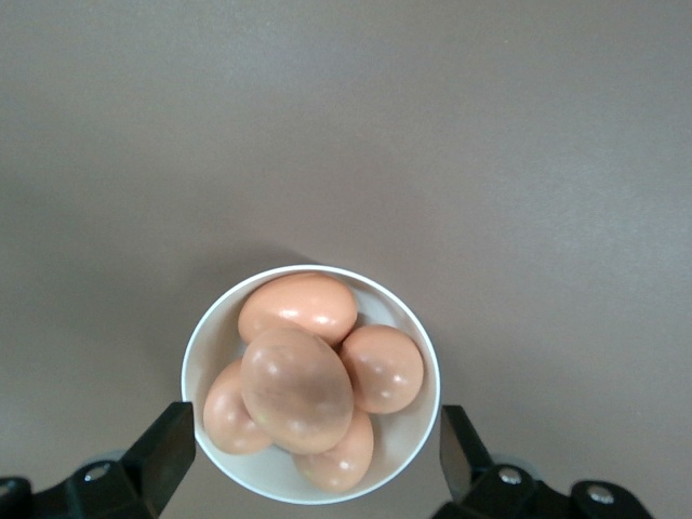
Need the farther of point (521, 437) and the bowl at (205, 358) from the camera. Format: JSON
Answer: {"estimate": "point (521, 437)"}
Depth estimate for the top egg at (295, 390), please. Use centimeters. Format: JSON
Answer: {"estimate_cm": 16.0}
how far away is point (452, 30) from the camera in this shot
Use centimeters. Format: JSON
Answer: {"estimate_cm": 20.6}
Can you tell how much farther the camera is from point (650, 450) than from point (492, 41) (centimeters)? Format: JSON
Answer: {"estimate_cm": 3.9}
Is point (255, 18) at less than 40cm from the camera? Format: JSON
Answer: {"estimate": true}
